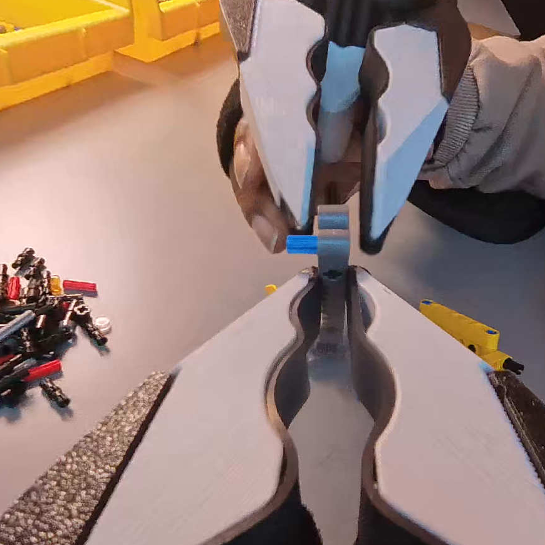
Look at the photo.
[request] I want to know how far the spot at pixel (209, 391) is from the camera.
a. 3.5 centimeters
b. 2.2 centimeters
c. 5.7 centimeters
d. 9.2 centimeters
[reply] d. 9.2 centimeters
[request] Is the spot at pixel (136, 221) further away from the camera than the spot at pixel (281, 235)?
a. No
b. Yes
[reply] b. Yes
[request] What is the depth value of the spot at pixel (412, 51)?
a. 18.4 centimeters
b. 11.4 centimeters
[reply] a. 18.4 centimeters
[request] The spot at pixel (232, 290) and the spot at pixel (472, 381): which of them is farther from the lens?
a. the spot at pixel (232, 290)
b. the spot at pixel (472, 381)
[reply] a. the spot at pixel (232, 290)
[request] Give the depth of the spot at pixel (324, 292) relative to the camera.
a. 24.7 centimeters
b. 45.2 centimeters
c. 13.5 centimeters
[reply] c. 13.5 centimeters
